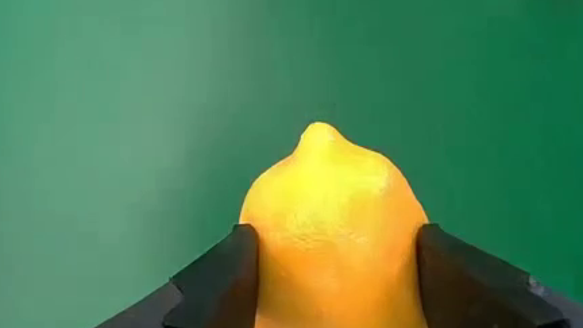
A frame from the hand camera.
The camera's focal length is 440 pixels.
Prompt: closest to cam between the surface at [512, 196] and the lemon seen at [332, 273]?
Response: The lemon seen at [332, 273] is in front.

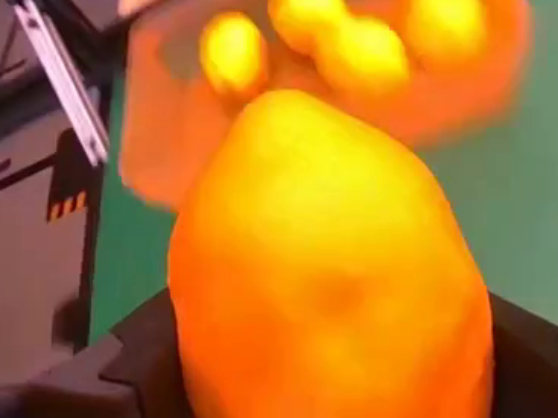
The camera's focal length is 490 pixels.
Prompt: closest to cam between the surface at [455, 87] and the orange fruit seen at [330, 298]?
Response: The orange fruit seen at [330, 298] is in front.

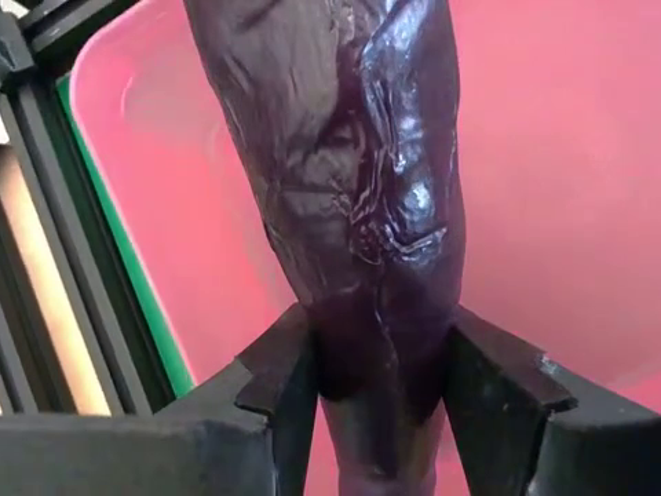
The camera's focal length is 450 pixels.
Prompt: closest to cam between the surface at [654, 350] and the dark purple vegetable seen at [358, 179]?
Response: The dark purple vegetable seen at [358, 179] is in front.

